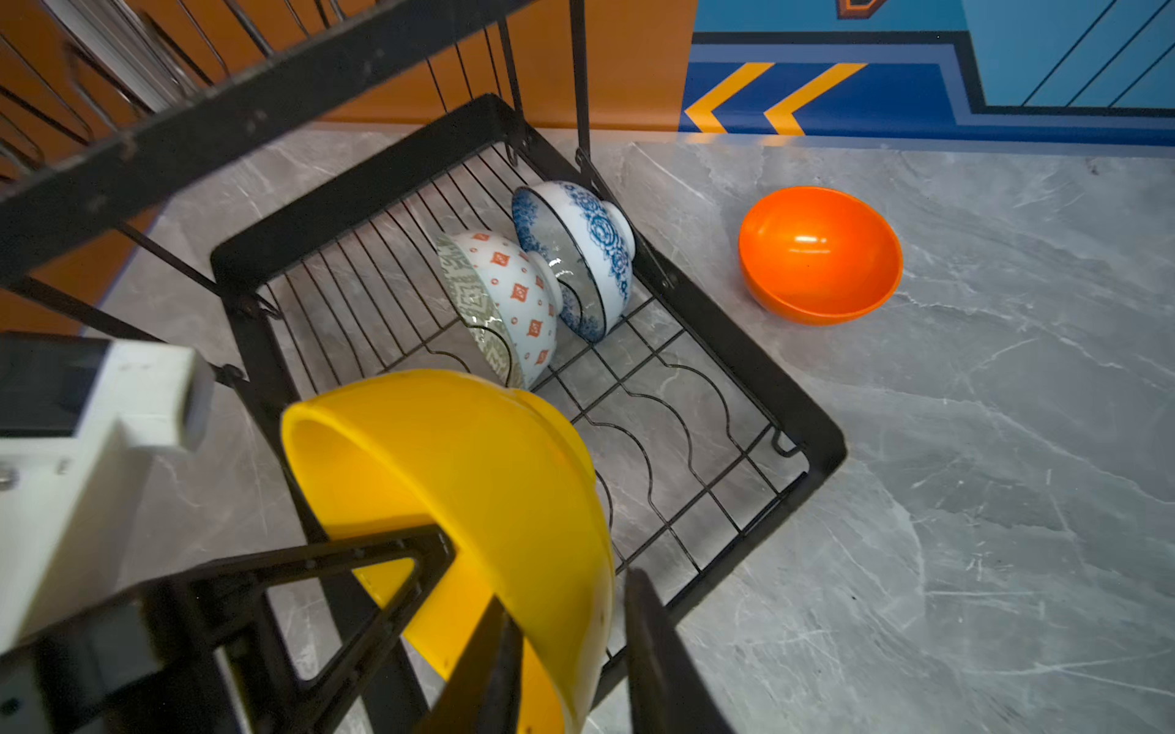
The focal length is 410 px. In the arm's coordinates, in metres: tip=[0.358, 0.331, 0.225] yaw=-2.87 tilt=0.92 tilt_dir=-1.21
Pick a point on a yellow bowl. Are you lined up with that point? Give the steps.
Yellow bowl: pixel (418, 447)
Spot straight below the gripper: (569, 590)
Error right in the picture ≈ -0.029 m
Error up in the picture ≈ 0.026 m
Picture right, in the arm's axes = (cos(yaw), sin(yaw)) = (cos(-2.87), sin(-2.87)) = (-0.963, -0.268)
Picture up, in the arm's axes = (-sin(yaw), cos(yaw)) = (0.268, -0.963)
Move = error right × picture right + error up × picture up = -0.029 × (-0.963, -0.268) + 0.026 × (0.268, -0.963) = (0.035, -0.017) m
Goal = tip + move = (0.358, 0.331) + (0.035, -0.017) = (0.393, 0.314) m
Distance to move = √(0.035² + (-0.017)²) = 0.039 m
Lined up (within 0.02 m)? 0.039 ≥ 0.02, so no
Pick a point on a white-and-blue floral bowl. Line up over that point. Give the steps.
White-and-blue floral bowl: pixel (569, 225)
Spot straight below the gripper: (569, 590)
Error right in the picture ≈ -0.009 m
Error up in the picture ≈ 0.180 m
Picture right, in the arm's axes = (cos(yaw), sin(yaw)) = (cos(-2.87), sin(-2.87)) = (-0.963, -0.268)
Picture up, in the arm's axes = (-sin(yaw), cos(yaw)) = (0.268, -0.963)
Move = error right × picture right + error up × picture up = -0.009 × (-0.963, -0.268) + 0.180 × (0.268, -0.963) = (0.057, -0.171) m
Goal = tip + move = (0.358, 0.331) + (0.057, -0.171) = (0.415, 0.160) m
Distance to move = √(0.057² + (-0.171)²) = 0.180 m
Lined up to begin with (within 0.02 m)? 0.180 ≥ 0.02, so no
